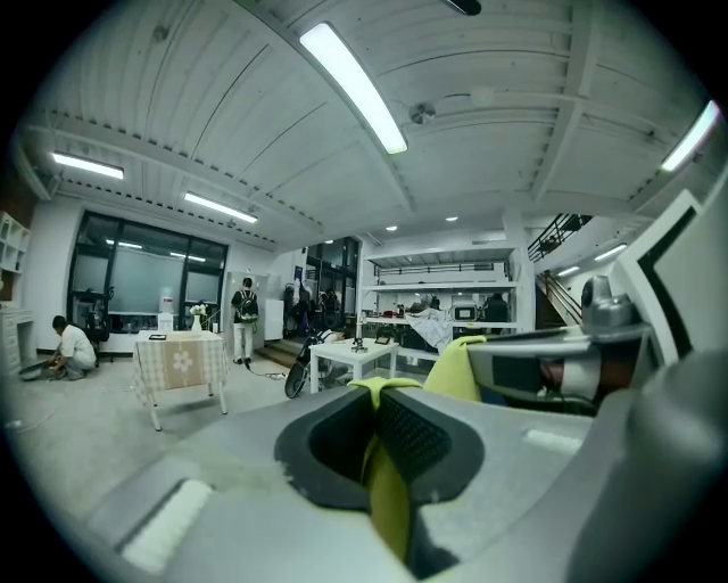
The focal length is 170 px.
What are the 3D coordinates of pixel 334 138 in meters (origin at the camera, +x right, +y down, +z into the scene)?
(-0.350, -1.639, 1.392)

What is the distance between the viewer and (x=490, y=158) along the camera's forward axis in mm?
1392

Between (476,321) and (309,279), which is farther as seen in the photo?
(309,279)

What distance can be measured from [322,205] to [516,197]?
3004 millimetres

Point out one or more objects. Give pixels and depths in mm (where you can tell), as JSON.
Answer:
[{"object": "cloth-covered worktop", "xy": [180, 362]}, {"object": "white table", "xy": [353, 355], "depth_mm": 1299}]

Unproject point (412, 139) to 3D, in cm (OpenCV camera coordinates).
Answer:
(44.2, -160.6, 136.7)

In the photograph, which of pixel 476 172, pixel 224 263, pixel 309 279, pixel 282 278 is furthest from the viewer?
pixel 309 279

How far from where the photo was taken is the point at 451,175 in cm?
181.3

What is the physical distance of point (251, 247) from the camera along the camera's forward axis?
3826 millimetres

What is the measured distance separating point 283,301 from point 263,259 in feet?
4.128

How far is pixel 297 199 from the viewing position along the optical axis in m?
2.467

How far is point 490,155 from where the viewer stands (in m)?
1.346

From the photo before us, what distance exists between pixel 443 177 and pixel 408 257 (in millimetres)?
1170

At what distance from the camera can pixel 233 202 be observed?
7.602 feet

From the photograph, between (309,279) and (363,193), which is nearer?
(363,193)

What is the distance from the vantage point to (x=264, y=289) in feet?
12.366

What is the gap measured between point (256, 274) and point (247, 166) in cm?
252.9

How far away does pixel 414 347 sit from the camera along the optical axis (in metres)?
2.072
